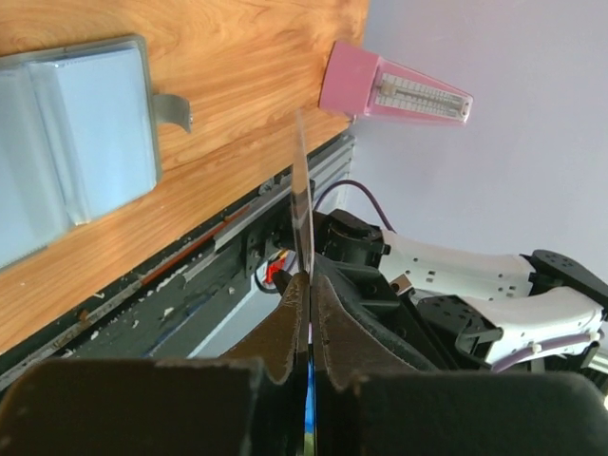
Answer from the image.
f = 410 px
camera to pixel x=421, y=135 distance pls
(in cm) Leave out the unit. 74.9
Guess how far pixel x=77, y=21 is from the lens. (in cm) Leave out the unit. 22.6
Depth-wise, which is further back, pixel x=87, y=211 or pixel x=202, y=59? pixel x=202, y=59
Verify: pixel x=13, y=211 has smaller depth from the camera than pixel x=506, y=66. Yep.
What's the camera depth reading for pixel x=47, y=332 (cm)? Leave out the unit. 28.2
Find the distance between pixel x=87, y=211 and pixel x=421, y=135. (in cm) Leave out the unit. 62.5
